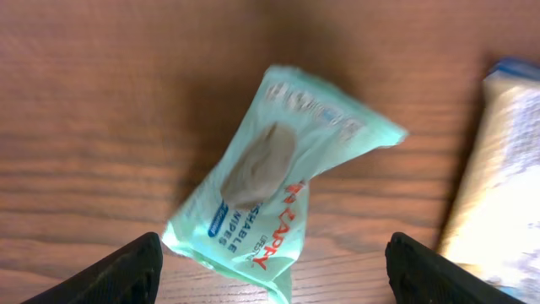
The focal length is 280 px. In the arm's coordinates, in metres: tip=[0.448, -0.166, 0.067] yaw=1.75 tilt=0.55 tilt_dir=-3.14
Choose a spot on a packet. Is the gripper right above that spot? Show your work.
Packet: pixel (308, 129)
Where the gripper would land: (263, 231)
Offset right in the picture ≈ 0.022 m
Offset up in the picture ≈ 0.048 m
Picture right, in the arm's axes = (cos(yaw), sin(yaw)) = (cos(1.75), sin(1.75)) = (-0.178, 0.984)
Picture up, in the arm's axes = (-sin(yaw), cos(yaw)) = (-0.984, -0.178)
Move = offset right × picture right + offset up × picture up = 0.022 × (-0.178, 0.984) + 0.048 × (-0.984, -0.178) = (-0.051, 0.013) m
New position = tip + move = (0.448, -0.166) + (-0.051, 0.013) = (0.397, -0.153) m
Distance to move = √((-0.051)² + 0.013²) = 0.053 m
Lined up (within 0.02 m)? 0.053 ≥ 0.02, so no
